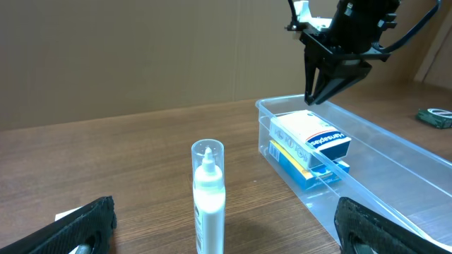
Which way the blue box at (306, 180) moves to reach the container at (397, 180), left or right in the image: right.
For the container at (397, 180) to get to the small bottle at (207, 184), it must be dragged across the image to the left.
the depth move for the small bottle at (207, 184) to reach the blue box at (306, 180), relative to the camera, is farther
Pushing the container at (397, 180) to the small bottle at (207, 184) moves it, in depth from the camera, closer
